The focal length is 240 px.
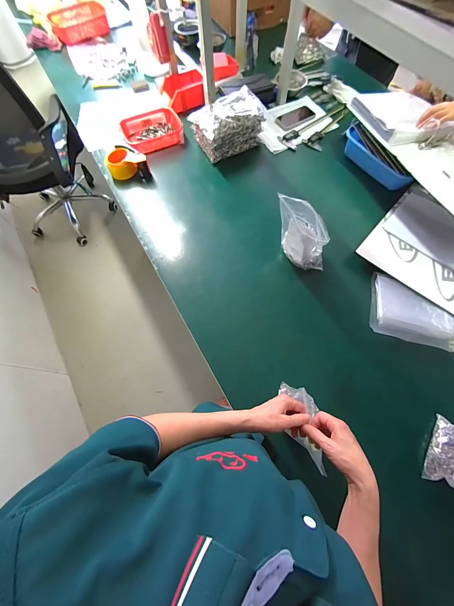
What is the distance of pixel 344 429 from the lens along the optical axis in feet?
1.304

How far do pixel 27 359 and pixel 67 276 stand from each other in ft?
1.952

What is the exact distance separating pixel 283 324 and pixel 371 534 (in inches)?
17.25

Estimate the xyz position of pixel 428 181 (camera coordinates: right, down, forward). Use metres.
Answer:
(0.599, -0.362, 0.718)

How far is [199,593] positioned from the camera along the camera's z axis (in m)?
0.123

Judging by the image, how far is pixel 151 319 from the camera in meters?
1.563

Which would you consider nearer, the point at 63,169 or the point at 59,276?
the point at 63,169

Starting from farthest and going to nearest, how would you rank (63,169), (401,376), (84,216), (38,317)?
(84,216) > (38,317) > (63,169) > (401,376)

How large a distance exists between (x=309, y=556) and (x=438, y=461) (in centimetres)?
54.5

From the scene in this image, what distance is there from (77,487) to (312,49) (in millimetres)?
1677

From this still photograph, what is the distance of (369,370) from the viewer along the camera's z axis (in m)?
0.617

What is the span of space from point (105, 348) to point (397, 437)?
1.501m

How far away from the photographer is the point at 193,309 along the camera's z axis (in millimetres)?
680

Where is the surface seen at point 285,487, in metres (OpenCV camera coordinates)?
(0.059, 0.186, 0.244)

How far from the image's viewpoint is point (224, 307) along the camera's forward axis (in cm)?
67.4

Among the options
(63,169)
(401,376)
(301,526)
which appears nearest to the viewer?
(301,526)

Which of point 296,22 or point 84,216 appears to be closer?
point 296,22

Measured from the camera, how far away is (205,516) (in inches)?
6.99

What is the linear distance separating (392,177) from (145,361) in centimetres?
148.8

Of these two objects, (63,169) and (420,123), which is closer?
(420,123)

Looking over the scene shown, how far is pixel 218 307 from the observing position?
67.4cm

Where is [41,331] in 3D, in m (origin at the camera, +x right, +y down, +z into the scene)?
(-1.245, 0.188, 1.614)

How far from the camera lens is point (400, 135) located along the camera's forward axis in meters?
0.746
